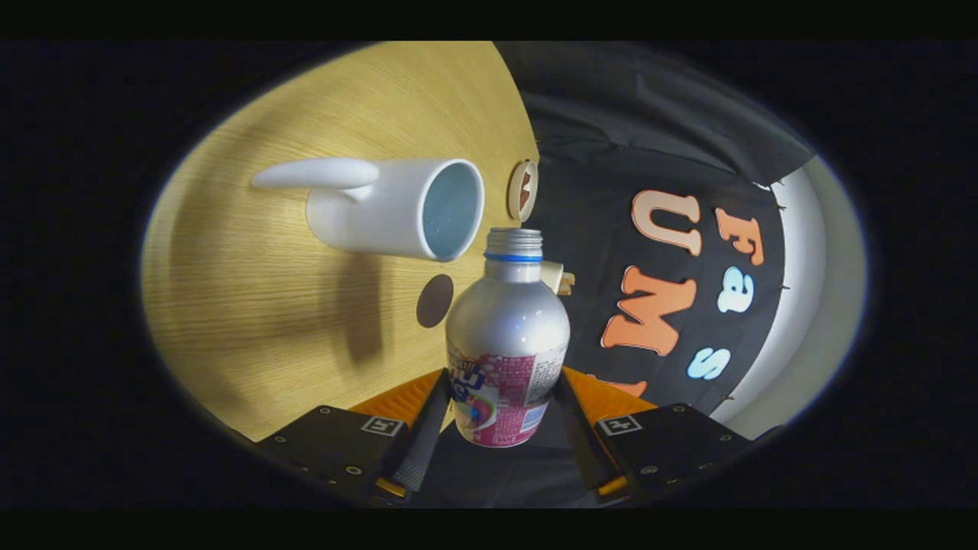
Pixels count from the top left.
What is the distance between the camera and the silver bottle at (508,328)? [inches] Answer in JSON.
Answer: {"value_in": 4.1}
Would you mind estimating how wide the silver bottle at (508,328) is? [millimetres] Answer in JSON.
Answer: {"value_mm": 62}
